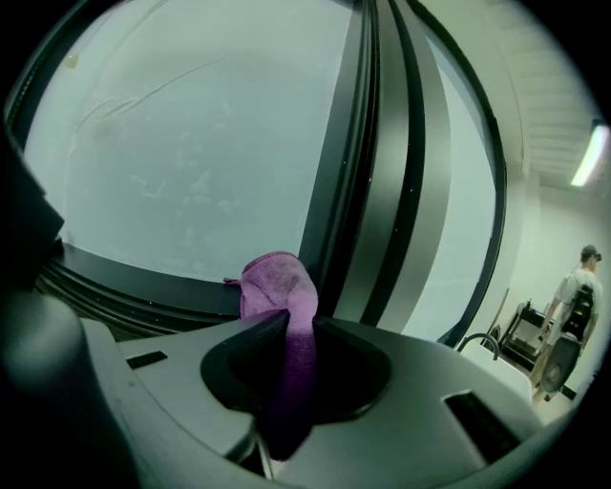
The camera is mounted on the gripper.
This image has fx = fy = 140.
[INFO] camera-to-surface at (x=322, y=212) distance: 12 centimetres
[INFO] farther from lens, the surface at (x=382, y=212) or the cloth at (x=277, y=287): The cloth at (x=277, y=287)
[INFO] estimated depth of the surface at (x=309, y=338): 10 centimetres
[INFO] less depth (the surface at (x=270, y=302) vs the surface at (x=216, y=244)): The surface at (x=270, y=302)
